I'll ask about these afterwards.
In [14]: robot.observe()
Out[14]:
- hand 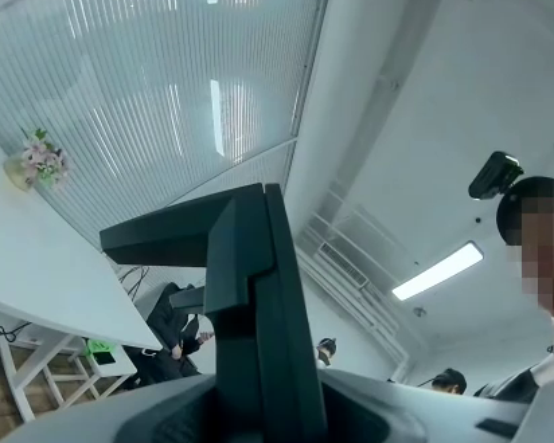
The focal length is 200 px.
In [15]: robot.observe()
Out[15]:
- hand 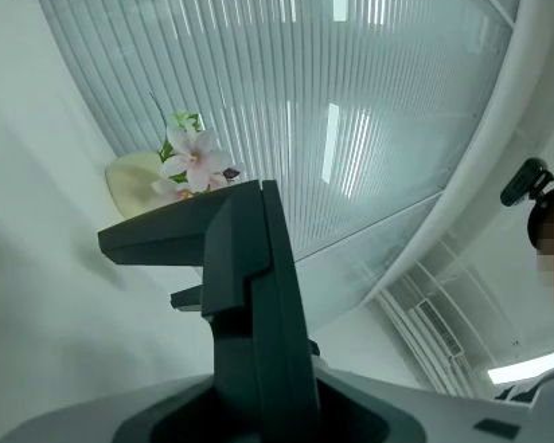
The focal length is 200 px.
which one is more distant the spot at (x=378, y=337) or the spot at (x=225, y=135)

spot at (x=378, y=337)

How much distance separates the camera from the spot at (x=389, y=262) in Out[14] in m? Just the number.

2.79

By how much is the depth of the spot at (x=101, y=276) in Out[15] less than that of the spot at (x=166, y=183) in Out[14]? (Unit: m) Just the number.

0.85

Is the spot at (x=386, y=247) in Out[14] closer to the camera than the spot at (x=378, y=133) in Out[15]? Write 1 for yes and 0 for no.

0

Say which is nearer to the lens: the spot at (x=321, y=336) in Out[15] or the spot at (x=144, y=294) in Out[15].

spot at (x=144, y=294) in Out[15]

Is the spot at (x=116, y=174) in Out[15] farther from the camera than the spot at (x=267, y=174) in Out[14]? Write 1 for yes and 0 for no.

0

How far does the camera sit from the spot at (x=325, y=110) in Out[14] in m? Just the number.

1.62

